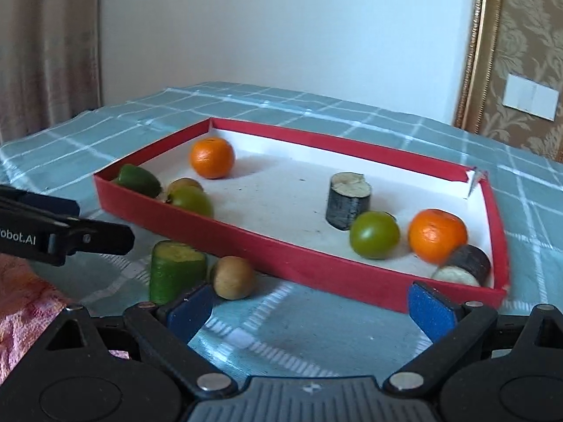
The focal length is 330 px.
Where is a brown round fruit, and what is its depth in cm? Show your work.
Location: (233, 277)
Opposite edges: (234, 256), (234, 300)
Span in the image = 300 - 256 = 44 px
Actual span ≈ 2.5 cm
Distance from the camera = focal length * actual span / span in the image = 330 * 2.5 / 44 = 18.8 cm
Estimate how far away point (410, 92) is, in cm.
85.9
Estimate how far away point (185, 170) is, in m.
0.321
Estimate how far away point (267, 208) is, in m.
0.272
